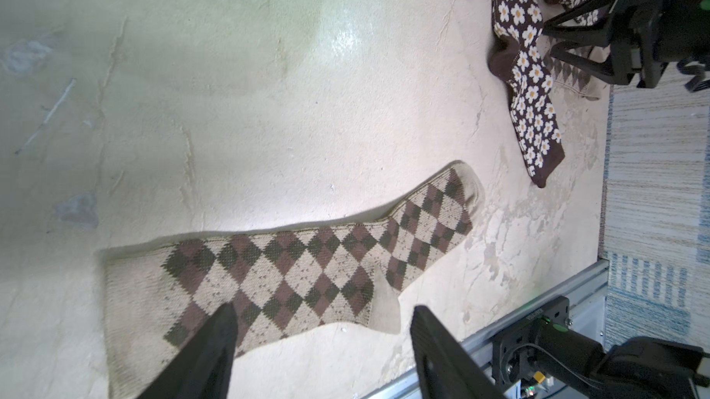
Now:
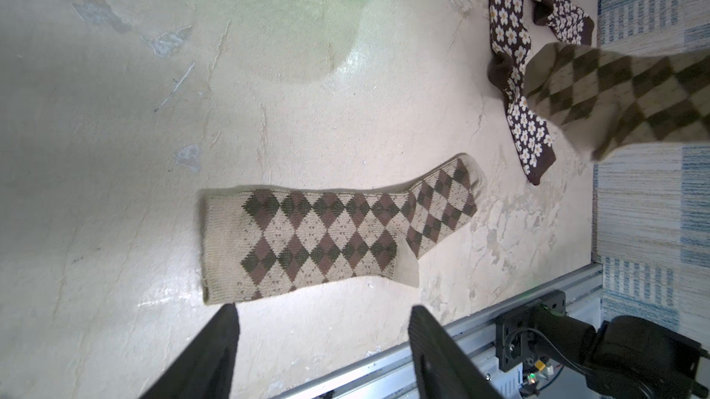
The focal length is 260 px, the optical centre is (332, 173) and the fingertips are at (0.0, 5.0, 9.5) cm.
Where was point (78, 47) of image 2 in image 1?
out of view
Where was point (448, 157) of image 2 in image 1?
[439, 168]
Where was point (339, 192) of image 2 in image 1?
[298, 229]
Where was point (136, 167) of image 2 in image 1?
out of view
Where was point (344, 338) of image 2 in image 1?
[312, 393]
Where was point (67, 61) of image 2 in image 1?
out of view
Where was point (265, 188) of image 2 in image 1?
[194, 238]
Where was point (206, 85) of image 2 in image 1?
[96, 110]
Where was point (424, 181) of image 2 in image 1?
[409, 200]
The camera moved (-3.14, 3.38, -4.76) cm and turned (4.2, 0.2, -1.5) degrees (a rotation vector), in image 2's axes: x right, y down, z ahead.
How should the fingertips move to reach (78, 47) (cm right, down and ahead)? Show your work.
Same point in image 1: out of view, so can't triangulate
Estimated depth ≈ 14.7 cm
Right of the camera ≈ -14.4 cm
Down from the camera ≈ -6.7 cm
Offset = (right, down, depth) - fingertips = (-14.4, -6.7, 14.7) - (0.0, 5.0, 9.5) = (-14.4, -11.7, 5.2) cm
Between the fingers? no
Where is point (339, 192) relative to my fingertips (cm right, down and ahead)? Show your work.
Same point in image 1: (298, 229)
Lens distortion: small
Corrected for the turn = (298, 229) rotated by (-4.2, -0.2, 1.5) degrees = (295, 248)
Disparity in y = 248 - 192 = 56 px
Pixels from centre = 248 - 173 = 75 px
Depth = (focal length · move down - pixels from centre · move ahead) / disparity = (260 · 3.38 - 75 · (-4.76)) / 56 = (878.8 - (-357)) / 56 = 1235.8 / 56 = 22.1 cm
Right of the camera = (x - centre x) · depth / focal length = (339 - 332) · 22.1 / 260 = 0.6 cm
Down from the camera = (y - centre y) · depth / focal length = (192 - 173) · 22.1 / 260 = 1.6 cm
Offset = (right, down, depth) - fingertips = (0.6, 1.6, 22.1) - (0.0, 5.0, 9.5) = (0.6, -3.4, 12.6) cm
Between the fingers? no
